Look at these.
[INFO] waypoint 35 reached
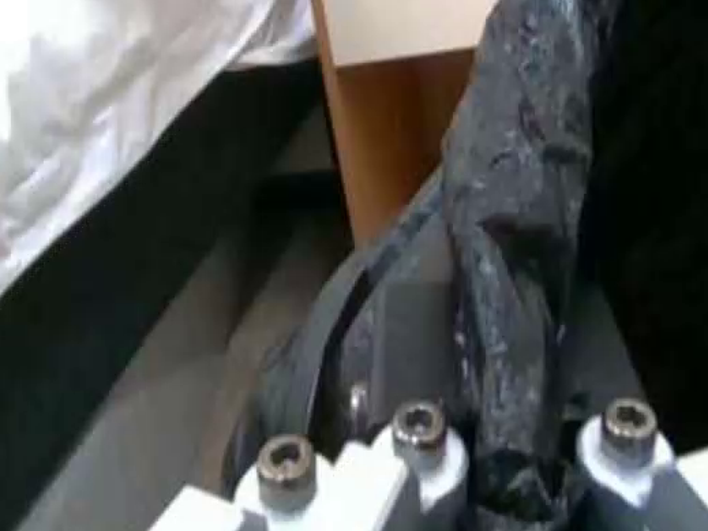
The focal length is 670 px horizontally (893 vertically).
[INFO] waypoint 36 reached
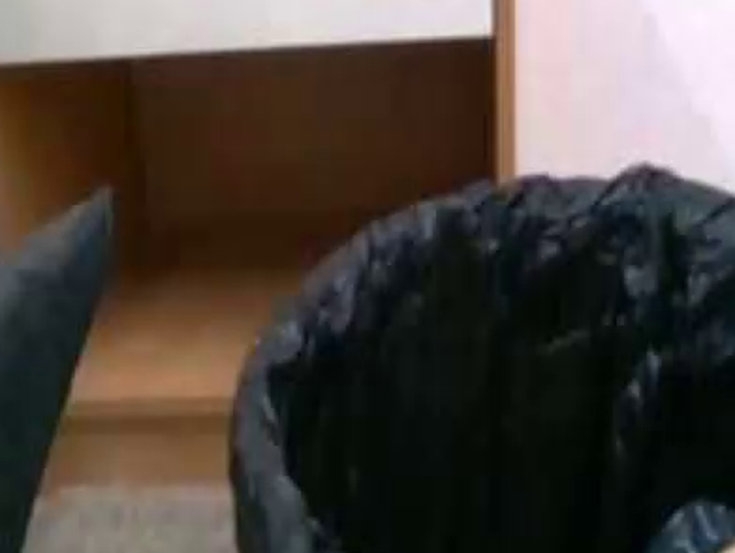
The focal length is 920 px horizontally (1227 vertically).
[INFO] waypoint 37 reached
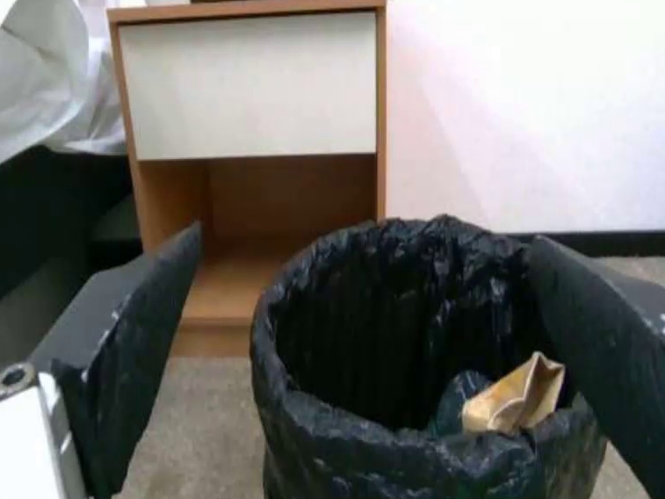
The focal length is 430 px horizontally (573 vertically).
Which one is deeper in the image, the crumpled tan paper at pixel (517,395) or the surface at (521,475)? the crumpled tan paper at pixel (517,395)
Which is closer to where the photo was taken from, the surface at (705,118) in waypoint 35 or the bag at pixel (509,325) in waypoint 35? the bag at pixel (509,325) in waypoint 35
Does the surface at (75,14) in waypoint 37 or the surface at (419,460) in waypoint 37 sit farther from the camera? the surface at (75,14) in waypoint 37
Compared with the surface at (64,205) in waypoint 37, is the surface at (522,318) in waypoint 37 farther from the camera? nope
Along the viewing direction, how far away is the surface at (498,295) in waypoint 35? roughly 4.0 inches
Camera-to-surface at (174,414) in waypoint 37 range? roughly 25.9 inches
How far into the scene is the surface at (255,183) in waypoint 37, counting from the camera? roughly 39.2 inches
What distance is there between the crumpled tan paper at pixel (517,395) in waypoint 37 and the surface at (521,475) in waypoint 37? roughly 4.4 inches
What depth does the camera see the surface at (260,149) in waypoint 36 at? roughly 39.5 inches
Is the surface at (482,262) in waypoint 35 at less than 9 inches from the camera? yep
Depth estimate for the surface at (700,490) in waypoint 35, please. roughly 3.0 inches
